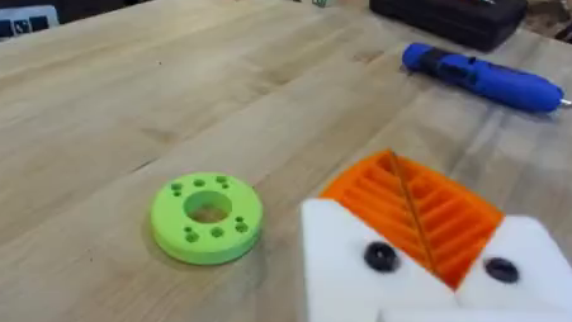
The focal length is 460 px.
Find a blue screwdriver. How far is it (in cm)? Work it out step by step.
Position in the image: (483, 77)
Edge pixels: (484, 97), (493, 63)
Span in the image = √((493 − 484)² + (97 − 63)²) = 35 px
Physical span ≈ 4.5 cm
Depth = focal length × physical span ÷ span in the image = 460 × 4.5 ÷ 35 = 59.1 cm
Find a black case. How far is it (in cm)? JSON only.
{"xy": [449, 6], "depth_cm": 74.7}
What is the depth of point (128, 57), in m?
0.60
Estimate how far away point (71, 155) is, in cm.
43.1
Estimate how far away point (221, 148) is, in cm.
46.5
